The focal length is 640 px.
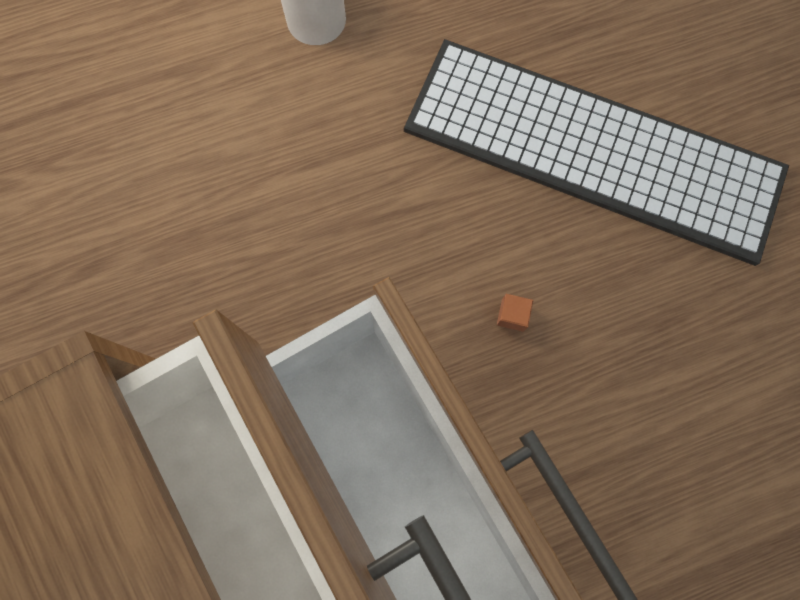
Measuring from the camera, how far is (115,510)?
259 millimetres

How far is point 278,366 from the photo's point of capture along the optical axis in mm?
418

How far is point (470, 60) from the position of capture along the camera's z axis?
77.7 cm

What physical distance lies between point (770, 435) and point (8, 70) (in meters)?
0.984

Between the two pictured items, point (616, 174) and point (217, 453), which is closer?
point (217, 453)

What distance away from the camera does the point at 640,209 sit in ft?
2.417

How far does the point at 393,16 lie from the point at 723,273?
1.656ft

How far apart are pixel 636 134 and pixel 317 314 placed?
1.404 ft

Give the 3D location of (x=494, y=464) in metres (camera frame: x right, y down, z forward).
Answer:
(0.055, 0.097, 0.378)

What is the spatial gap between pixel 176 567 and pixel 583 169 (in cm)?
63.0

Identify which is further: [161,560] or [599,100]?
[599,100]

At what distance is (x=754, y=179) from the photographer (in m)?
0.742

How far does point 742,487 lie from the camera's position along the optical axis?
0.679m

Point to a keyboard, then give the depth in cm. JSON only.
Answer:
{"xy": [600, 151], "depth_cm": 75.0}

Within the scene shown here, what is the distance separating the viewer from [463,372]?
2.320 feet

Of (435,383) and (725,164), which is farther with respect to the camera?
(725,164)

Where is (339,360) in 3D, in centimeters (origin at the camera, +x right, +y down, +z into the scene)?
(-4.5, 4.5, 48.3)

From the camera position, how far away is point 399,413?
0.474m
